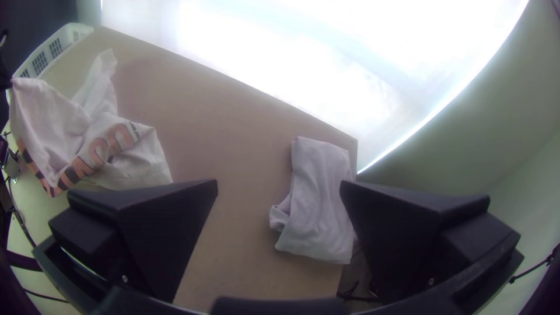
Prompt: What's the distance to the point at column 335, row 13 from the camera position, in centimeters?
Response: The camera is separated from the point at column 335, row 13 by 53.7cm.

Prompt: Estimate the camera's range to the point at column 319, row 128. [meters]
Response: From the viewpoint of this photo, the point at column 319, row 128 is 0.613m away.

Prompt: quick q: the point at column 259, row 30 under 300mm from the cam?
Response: No

